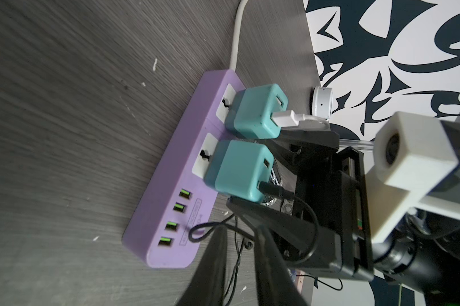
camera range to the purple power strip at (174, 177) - 5.6 inches
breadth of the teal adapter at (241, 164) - 1.9 inches
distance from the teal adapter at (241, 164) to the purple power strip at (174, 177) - 2.0 inches
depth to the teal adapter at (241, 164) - 5.7 inches
